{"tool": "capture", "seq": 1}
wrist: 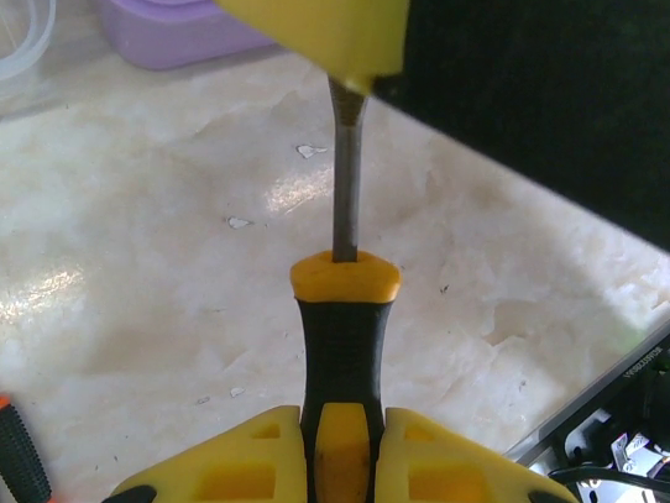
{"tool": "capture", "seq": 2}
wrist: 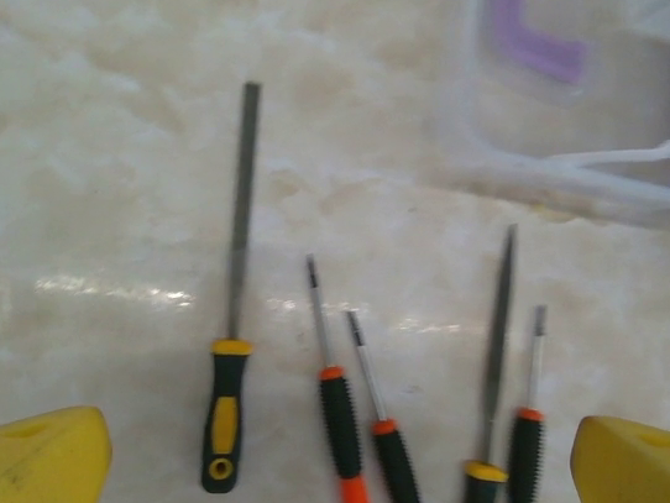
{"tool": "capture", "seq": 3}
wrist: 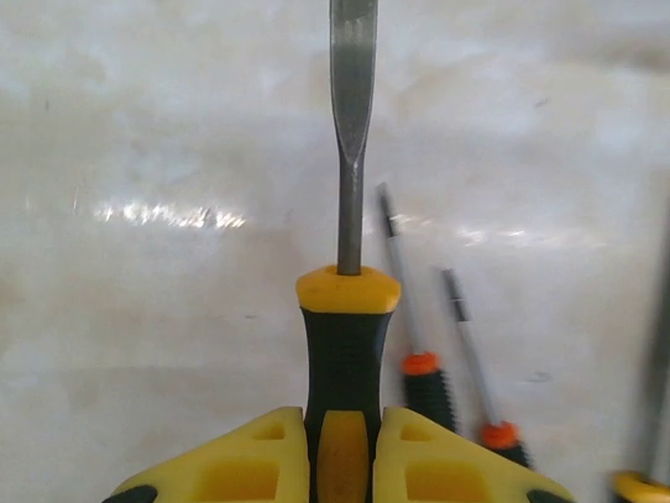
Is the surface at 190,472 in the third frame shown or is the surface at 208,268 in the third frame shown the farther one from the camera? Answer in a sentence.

The surface at 208,268 in the third frame shown is farther.

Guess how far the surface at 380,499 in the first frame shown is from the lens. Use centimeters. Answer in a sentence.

I'd say 6.3 centimeters.

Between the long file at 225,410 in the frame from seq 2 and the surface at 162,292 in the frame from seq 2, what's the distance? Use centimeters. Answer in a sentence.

I get 5.6 centimeters.

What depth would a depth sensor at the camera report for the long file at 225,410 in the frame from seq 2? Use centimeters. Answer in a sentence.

Its depth is about 19.3 centimeters.

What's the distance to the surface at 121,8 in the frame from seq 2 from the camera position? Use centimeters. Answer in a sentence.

It's about 21.4 centimeters away.

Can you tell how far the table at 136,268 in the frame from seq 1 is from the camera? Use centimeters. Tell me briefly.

Depth: 21.5 centimeters.

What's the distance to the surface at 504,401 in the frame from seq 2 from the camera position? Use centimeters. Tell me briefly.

Looks like 23.2 centimeters.

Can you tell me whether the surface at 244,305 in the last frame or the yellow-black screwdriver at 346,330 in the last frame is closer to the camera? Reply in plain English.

The yellow-black screwdriver at 346,330 in the last frame, by the look of it.

